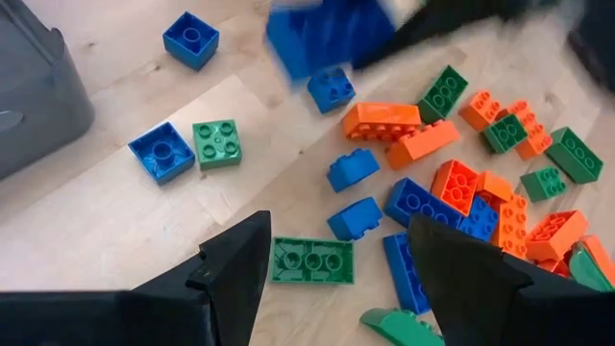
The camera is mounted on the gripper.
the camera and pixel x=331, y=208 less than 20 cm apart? no
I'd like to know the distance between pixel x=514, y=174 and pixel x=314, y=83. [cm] ~25.3 cm
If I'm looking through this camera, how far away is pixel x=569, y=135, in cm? ~36.7 cm
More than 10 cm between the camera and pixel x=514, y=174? yes
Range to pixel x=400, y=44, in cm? ~16.0 cm
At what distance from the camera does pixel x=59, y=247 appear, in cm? ~20.4 cm
